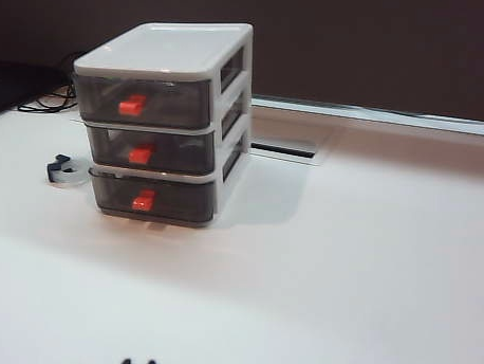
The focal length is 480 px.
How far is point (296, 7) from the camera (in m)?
0.633
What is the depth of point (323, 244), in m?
0.441
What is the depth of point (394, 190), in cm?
51.2
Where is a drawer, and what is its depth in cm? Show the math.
Location: (117, 147)
Edge pixels: (149, 169), (151, 132)
Span in pixels = √((151 - 149)² + (169 - 132)²) = 37 px
Real span ≈ 3.7 cm
Distance = focal length · real span / span in pixels = 480 · 3.7 / 37 = 48.0 cm
